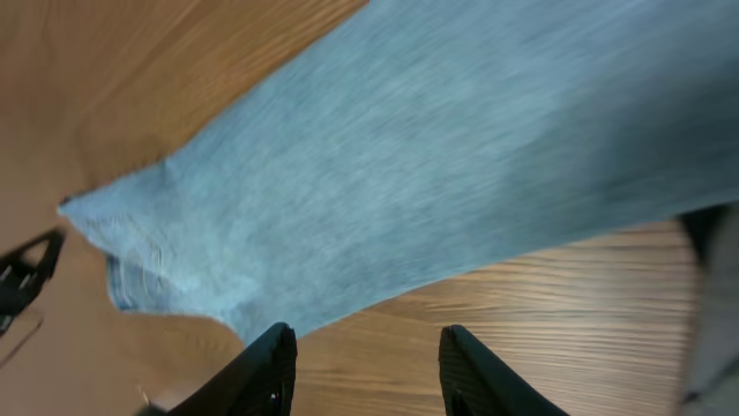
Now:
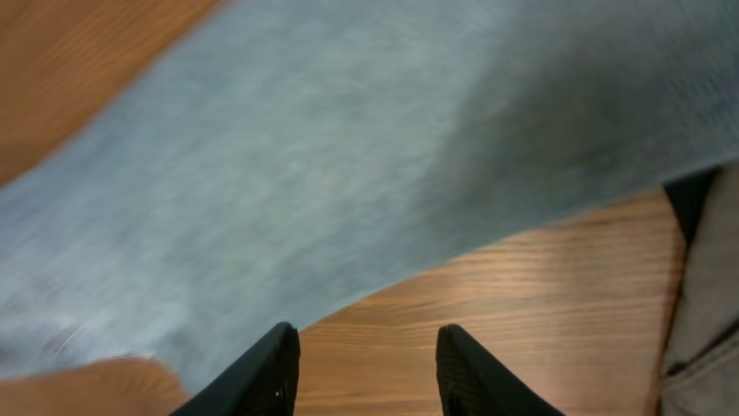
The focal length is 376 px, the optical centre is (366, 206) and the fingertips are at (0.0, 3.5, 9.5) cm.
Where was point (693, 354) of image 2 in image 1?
[704, 384]
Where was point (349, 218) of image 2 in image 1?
[400, 221]
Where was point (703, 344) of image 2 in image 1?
[712, 376]
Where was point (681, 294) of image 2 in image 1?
[697, 324]
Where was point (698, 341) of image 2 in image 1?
[709, 372]
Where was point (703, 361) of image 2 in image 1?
[713, 394]
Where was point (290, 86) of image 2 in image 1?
[365, 107]
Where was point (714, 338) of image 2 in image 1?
[720, 371]
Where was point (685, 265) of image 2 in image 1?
[701, 297]
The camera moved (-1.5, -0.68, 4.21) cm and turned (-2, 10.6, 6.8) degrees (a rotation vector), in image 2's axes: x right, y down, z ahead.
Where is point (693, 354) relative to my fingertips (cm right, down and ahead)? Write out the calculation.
Same point in image 1: (704, 384)
Lens distortion: small
Without the rotation = (704, 384) rotated by (2, -10.6, -6.8) degrees = (606, 315)
Parallax in x = 606 - 693 = -87 px
Pixels from centre = 606 - 366 = 240 px
Depth = (focal length * move right - pixels from centre * move ahead) / parallax = (376 * (-1.5) - 240 * 4.21) / (-87) = (-564 - 1010.4) / (-87) = -1574.4 / (-87) = 18.1 cm
Right of the camera: about 16.0 cm
Down from the camera: about 7.2 cm
Offset = (right, down, depth) - fingertips = (16.0, 7.2, 18.1) - (0.0, 3.5, 9.5) = (16.0, 3.7, 8.6) cm
Would the fingertips close on that exact spot? no
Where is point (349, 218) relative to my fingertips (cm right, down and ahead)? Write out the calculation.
Same point in image 1: (400, 221)
Lens distortion: small
Without the rotation = (400, 221) rotated by (2, -10.6, -6.8) degrees = (331, 208)
Parallax in x = 331 - 349 = -18 px
Pixels from centre = 331 - 366 = -35 px
Depth = (focal length * move right - pixels from centre * move ahead) / parallax = (376 * (-1.5) - (-35) * 4.21) / (-18) = (-564 - (-147.35)) / (-18) = -416.65 / (-18) = 23.1 cm
Right of the camera = (x - centre x) * depth / focal length = (349 - 366) * 23.1 / 376 = -1.0 cm
Down from the camera = (y - centre y) * depth / focal length = (218 - 206) * 23.1 / 376 = 0.7 cm
Offset = (right, down, depth) - fingertips = (-1.0, 0.7, 23.1) - (0.0, 3.5, 9.5) = (-1.0, -2.8, 13.6) cm
Would the fingertips close on that exact spot? no
